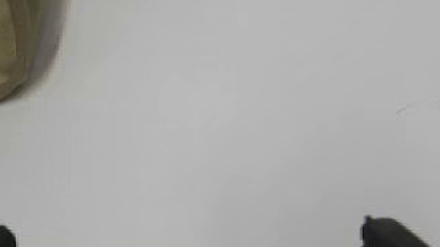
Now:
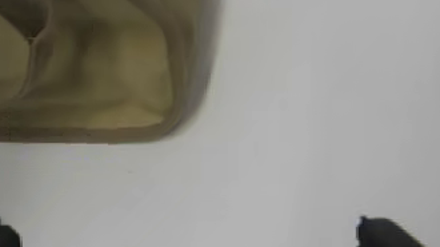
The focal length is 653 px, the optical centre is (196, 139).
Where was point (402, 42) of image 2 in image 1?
[242, 1]
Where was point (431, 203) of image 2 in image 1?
[278, 133]
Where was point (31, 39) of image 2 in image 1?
out of view
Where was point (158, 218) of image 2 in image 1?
[1, 176]
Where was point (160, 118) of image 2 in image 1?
[3, 77]
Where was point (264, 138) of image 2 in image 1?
[114, 91]
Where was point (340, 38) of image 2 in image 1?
[185, 1]
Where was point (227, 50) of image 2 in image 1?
[75, 18]
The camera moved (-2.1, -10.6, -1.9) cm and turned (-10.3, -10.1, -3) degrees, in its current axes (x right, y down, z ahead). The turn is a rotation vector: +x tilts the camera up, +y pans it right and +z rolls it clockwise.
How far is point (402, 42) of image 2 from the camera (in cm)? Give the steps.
Match in image 1: (242, 1)
Lens distortion: small
Corrected for the turn = (242, 1) rotated by (10.3, 10.1, 3) degrees = (378, -129)
Shift in y = -129 - 42 = -171 px
Pixels from centre = -129 - 139 = -268 px
Depth = (focal length * move down - pixels from centre * move ahead) / shift = (653 * (-10.6) - (-268) * (-1.9)) / (-171) = (-6921.8 - 509.2) / (-171) = -7431 / (-171) = 43.5 cm
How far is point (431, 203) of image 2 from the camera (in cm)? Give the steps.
Match in image 1: (278, 133)
Lens distortion: small
Corrected for the turn = (278, 133) rotated by (10.3, 10.1, 3) degrees = (405, 19)
Shift in y = 19 - 203 = -184 px
Pixels from centre = 19 - 139 = -120 px
Depth = (focal length * move down - pixels from centre * move ahead) / shift = (653 * (-10.6) - (-120) * (-1.9)) / (-184) = (-6921.8 - 228) / (-184) = -7149.8 / (-184) = 38.9 cm
